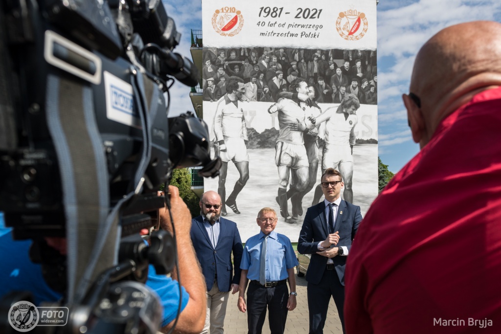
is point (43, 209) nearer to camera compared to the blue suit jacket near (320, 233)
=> yes
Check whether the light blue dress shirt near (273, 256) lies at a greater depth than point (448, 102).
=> yes
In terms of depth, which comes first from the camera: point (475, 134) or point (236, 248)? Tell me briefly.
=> Point (475, 134), it seems.
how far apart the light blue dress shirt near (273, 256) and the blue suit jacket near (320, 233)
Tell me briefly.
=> The distance is about 44 centimetres.
